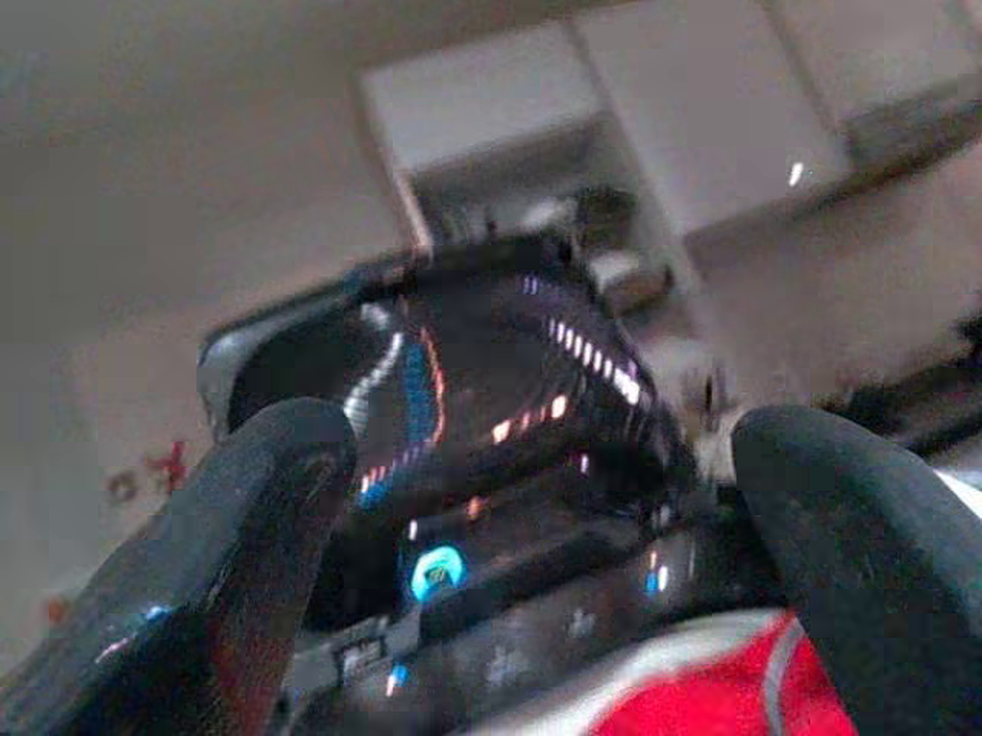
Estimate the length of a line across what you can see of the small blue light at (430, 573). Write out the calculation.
Actual size ≈ 5.7 cm
Endpoints: (410, 583), (461, 559)
Size in pixels = √((461 − 410)² + (583 − 559)²) = 56 px
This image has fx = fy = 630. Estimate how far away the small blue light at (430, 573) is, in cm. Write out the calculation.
Distance = focal length × actual size / size in pixels = 630 × 5.7 / 56 = 64.1 cm
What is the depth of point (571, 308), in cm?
75.2
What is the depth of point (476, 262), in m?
0.789
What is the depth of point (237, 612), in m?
0.063
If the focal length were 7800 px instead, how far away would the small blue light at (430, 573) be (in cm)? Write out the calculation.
Distance = focal length × actual size / size in pixels = 7800 × 5.7 / 56 = 793.9 cm
